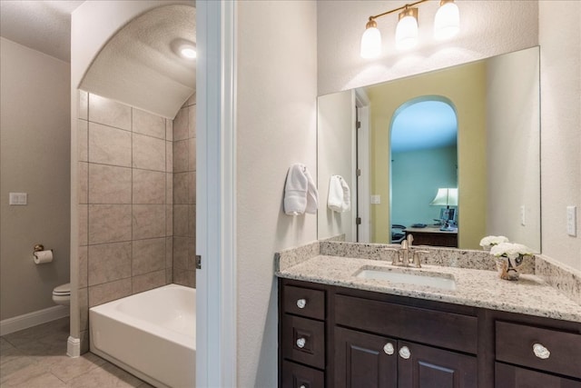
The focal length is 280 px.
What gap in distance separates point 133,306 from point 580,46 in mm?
3139

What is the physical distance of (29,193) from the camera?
2639mm

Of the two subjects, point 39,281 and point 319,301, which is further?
point 39,281

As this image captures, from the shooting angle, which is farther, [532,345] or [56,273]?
[56,273]

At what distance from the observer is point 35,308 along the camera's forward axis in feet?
8.75

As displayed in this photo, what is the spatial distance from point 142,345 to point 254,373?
991mm

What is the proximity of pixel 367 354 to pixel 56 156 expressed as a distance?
133 inches

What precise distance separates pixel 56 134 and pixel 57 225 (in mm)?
946

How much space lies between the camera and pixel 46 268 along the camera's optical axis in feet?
9.05

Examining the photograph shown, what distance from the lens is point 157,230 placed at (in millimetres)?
2758

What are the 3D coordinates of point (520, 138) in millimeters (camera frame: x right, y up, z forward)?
(1112, 267, 1334)

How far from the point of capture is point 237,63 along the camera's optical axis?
3.80 ft

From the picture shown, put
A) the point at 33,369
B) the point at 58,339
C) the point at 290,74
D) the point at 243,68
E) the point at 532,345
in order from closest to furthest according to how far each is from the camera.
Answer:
the point at 532,345
the point at 243,68
the point at 290,74
the point at 33,369
the point at 58,339

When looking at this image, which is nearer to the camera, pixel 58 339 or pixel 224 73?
pixel 224 73

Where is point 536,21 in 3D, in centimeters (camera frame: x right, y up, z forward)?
(116, 81, 130)

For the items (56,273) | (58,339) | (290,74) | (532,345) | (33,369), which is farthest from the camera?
(56,273)

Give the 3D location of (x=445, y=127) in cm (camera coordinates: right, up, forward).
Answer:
(87, 37, 155)

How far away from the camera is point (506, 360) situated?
935 mm

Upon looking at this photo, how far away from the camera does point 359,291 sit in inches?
46.6

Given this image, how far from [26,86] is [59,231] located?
1428 mm

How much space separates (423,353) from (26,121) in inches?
143

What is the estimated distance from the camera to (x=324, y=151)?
72.8 inches

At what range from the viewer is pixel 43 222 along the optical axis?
273 centimetres
